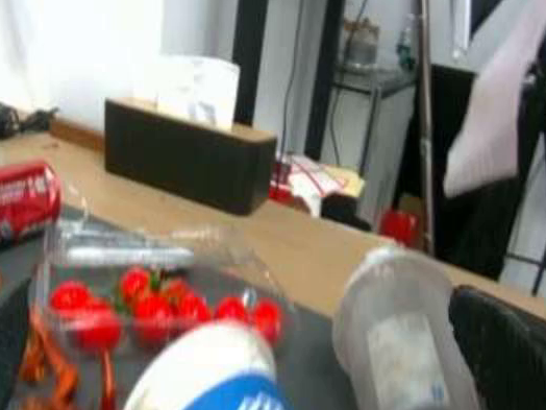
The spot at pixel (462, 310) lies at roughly 12 cm from the camera.
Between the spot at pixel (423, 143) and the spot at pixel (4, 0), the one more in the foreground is the spot at pixel (4, 0).
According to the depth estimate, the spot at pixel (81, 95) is 82 cm from the camera.
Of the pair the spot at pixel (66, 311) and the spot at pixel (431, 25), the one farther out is the spot at pixel (431, 25).
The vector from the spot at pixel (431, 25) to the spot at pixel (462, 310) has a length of 269 cm.
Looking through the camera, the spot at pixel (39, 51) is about 88 cm away.
